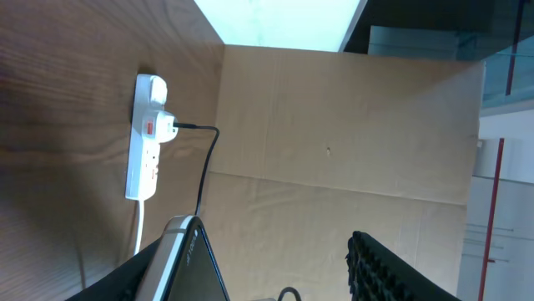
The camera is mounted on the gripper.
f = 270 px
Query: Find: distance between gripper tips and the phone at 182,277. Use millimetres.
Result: 31 mm
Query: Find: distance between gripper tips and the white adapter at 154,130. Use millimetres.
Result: 370 mm
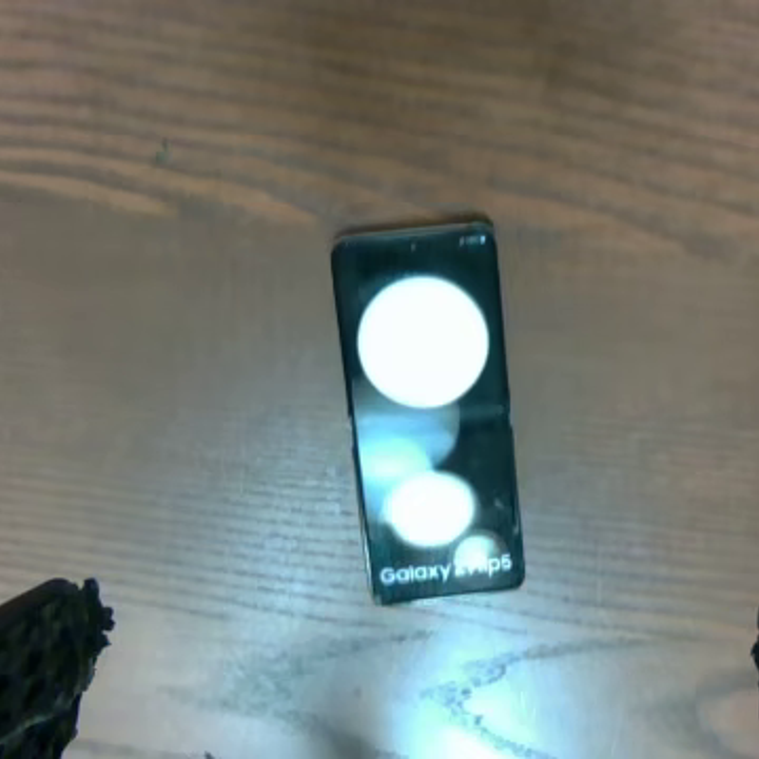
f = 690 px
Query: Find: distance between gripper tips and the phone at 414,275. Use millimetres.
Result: 208 mm
